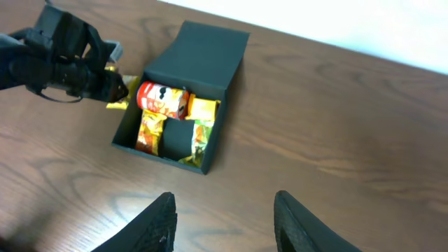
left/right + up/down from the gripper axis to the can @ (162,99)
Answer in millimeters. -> left 133 mm, down 85 mm
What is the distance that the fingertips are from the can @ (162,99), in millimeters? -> 435 mm
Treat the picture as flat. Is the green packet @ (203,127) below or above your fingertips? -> above
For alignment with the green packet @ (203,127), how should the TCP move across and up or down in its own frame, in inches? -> left 1.8 in, down 6.0 in
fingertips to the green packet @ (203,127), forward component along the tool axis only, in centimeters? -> 40.4 cm
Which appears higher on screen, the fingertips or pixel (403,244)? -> the fingertips
